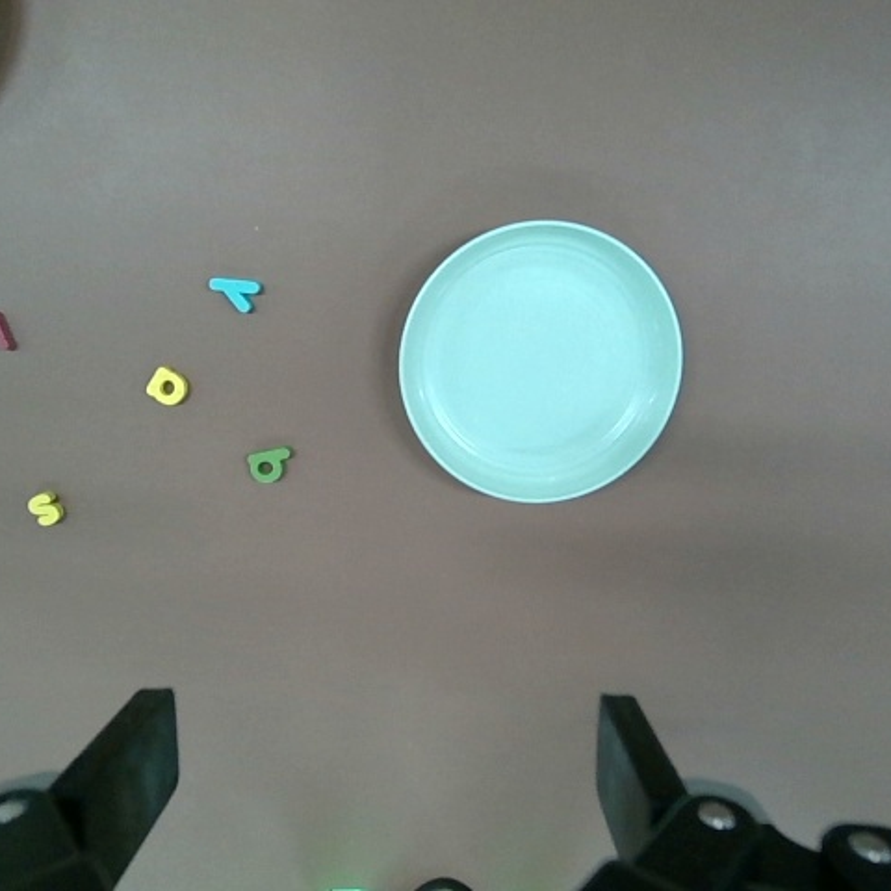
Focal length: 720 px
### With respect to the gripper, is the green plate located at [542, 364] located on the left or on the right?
right

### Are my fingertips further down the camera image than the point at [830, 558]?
Yes

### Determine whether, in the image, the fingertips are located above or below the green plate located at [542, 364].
Below

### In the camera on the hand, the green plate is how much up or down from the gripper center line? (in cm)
up: 7.8

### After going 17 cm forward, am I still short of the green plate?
Yes

